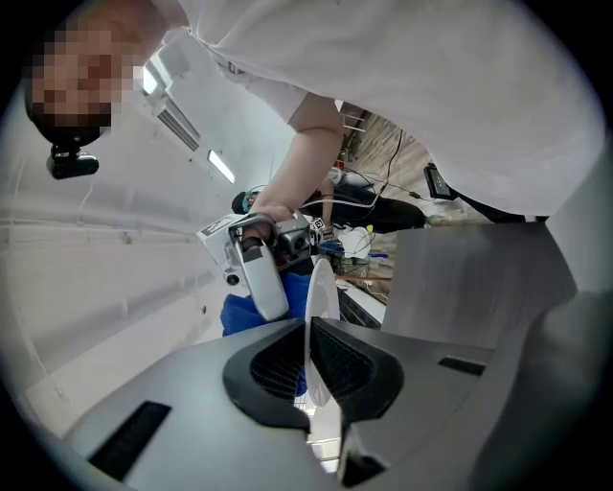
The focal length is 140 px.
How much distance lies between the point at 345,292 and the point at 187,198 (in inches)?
143.30

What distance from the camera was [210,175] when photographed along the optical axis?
114.50 inches

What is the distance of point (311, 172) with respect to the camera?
264mm

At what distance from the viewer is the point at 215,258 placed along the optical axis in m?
0.174

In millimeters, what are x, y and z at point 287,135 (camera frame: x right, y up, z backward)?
(-517, 3129, -3427)

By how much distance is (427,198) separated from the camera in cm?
124.0

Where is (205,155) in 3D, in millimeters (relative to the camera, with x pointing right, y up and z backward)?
(-2202, 2018, -2474)

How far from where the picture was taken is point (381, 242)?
2.119m

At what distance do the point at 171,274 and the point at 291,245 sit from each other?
11.042 ft

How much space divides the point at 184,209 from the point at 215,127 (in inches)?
80.37

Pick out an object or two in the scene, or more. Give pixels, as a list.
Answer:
- plate [322, 289]

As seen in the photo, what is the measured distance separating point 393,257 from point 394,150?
1636mm

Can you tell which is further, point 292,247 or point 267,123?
point 267,123

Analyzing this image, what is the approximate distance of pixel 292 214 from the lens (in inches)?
9.43

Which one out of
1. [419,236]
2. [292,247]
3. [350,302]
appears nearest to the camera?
[292,247]

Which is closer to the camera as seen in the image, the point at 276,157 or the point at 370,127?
the point at 370,127

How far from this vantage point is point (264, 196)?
243mm

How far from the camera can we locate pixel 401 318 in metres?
0.618
